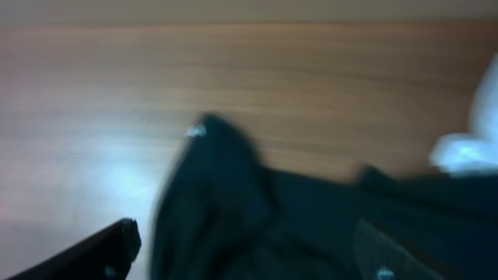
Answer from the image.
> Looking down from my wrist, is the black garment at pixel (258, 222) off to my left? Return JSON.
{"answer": false}
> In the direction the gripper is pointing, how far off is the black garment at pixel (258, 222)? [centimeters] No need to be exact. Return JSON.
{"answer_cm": 19}
